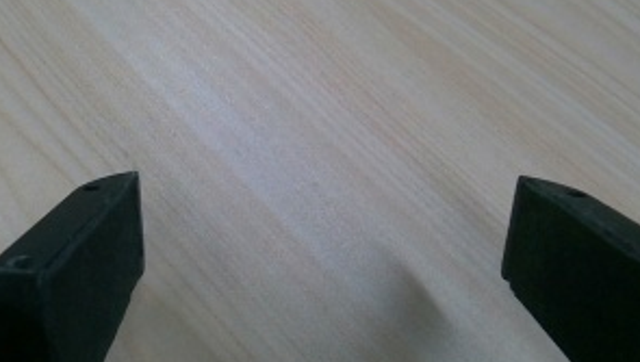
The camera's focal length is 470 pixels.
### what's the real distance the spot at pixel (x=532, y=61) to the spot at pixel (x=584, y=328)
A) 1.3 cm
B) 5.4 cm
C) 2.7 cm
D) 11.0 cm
D) 11.0 cm

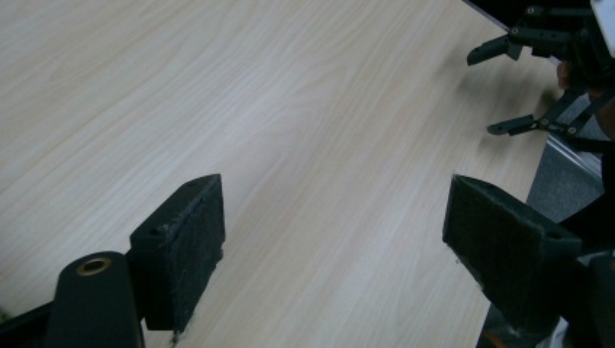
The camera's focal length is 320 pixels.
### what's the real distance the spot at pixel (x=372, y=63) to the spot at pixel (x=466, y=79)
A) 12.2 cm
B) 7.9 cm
A) 12.2 cm

